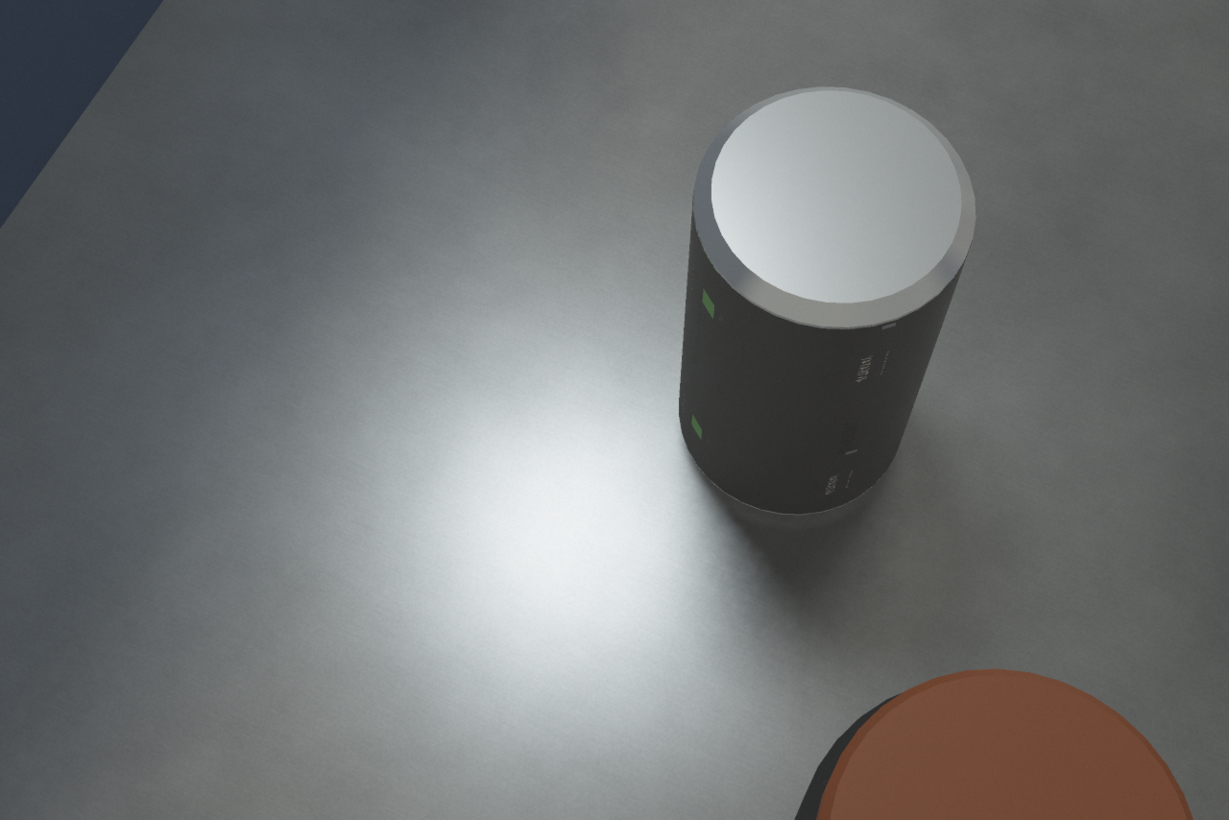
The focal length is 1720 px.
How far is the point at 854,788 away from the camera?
354mm

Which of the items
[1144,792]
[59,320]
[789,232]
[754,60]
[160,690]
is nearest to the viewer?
[1144,792]

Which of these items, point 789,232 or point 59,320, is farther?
point 59,320

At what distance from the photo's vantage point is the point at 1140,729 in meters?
0.47

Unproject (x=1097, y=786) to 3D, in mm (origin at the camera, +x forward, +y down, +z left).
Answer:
(354, 78, -99)

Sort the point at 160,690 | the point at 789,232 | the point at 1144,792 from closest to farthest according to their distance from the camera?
the point at 1144,792, the point at 789,232, the point at 160,690

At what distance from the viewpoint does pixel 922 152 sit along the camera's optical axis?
403 mm

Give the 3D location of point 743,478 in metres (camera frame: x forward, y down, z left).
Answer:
(0.477, 0.019, -0.036)

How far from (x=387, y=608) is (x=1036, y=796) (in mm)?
201

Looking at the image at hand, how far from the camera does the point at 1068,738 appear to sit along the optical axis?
0.36 metres

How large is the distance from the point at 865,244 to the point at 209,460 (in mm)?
214

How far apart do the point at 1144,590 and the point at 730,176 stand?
182 mm

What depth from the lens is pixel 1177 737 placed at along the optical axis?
0.47m

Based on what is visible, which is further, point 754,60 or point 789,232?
point 754,60

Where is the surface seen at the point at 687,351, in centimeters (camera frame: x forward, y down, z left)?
(45.5, -1.5, -1.9)

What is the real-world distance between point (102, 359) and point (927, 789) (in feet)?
0.95

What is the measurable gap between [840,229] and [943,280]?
26mm

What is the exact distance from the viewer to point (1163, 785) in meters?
0.35

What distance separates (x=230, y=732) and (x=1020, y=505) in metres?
0.23

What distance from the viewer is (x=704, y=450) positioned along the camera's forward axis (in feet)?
1.58

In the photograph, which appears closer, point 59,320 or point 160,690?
point 160,690

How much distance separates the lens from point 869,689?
0.47 m

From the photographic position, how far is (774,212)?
39.6 cm
